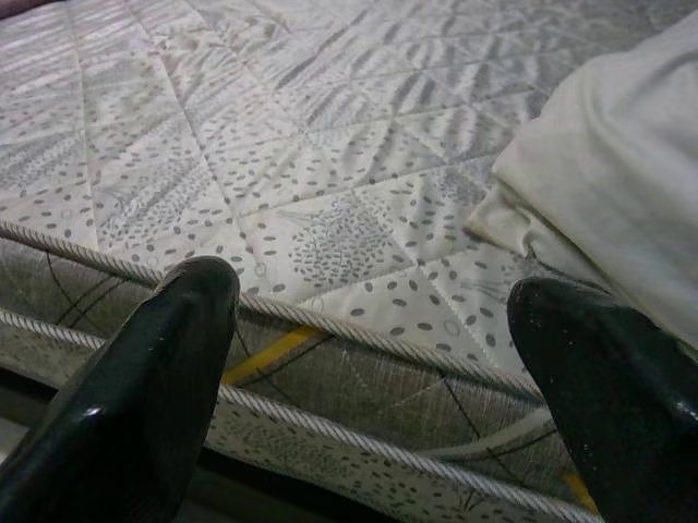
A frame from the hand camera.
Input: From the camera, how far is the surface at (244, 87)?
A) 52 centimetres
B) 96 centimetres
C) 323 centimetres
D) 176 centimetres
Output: A) 52 centimetres
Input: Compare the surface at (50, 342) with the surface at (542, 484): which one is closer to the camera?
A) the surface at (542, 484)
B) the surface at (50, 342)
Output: A) the surface at (542, 484)
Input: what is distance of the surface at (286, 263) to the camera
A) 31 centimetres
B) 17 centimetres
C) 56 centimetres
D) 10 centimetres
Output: A) 31 centimetres
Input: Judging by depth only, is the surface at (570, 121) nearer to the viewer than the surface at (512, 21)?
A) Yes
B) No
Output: A) Yes
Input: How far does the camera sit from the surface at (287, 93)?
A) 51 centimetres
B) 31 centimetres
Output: A) 51 centimetres
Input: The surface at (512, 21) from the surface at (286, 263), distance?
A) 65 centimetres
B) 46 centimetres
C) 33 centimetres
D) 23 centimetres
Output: A) 65 centimetres
